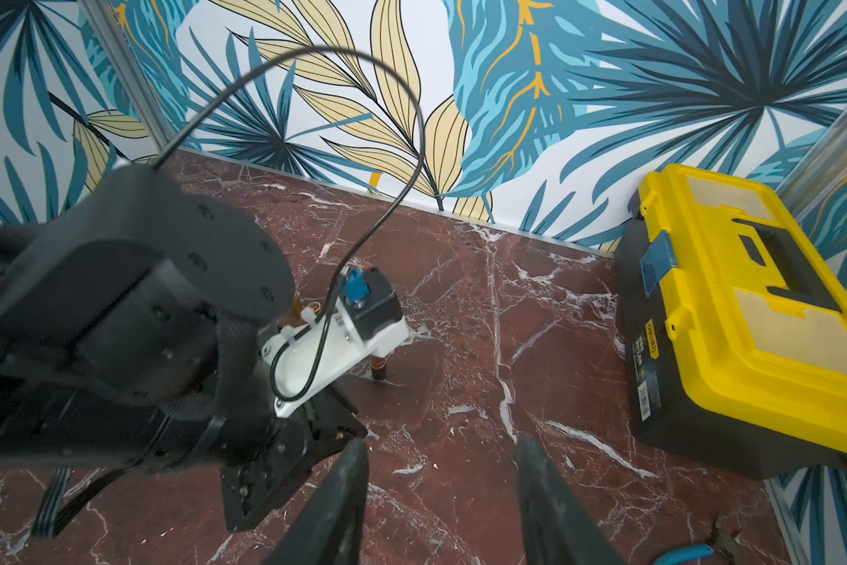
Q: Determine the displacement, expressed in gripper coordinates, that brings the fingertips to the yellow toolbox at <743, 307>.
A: Right by 28.9 cm, down by 8.8 cm, forward by 20.9 cm
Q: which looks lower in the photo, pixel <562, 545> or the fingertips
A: Pixel <562, 545>
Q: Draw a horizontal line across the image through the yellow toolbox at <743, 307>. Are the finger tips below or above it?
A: Below
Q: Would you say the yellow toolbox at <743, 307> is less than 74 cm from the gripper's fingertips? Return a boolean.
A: True
